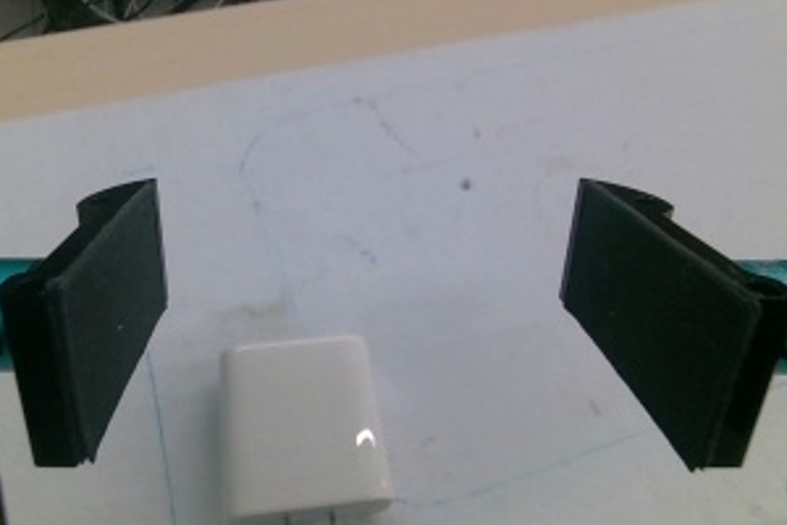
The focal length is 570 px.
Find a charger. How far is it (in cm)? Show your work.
Position in the image: (302, 439)
Opposite edges: (221, 440), (380, 426)
Size in the image = √((380 − 221)² + (440 − 426)²) = 160 px
Real size ≈ 4.5 cm
Depth = focal length × real size / size in the image = 570 × 4.5 / 160 = 16.0 cm
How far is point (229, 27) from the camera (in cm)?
33.7
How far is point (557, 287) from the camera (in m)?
0.222
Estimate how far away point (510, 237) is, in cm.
23.5
